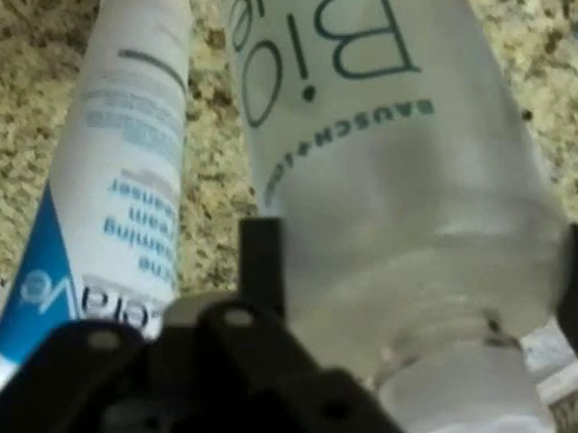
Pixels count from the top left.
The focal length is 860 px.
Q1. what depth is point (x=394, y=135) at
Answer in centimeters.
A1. Around 15.9 centimeters.

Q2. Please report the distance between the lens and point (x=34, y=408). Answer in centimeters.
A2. Around 10.1 centimeters.

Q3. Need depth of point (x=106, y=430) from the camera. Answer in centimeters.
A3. Around 10.7 centimeters.

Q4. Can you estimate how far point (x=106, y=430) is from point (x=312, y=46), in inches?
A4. Around 3.8 inches.

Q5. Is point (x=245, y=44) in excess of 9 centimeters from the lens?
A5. Yes.

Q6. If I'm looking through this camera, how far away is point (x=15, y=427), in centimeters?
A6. Around 9.8 centimeters.

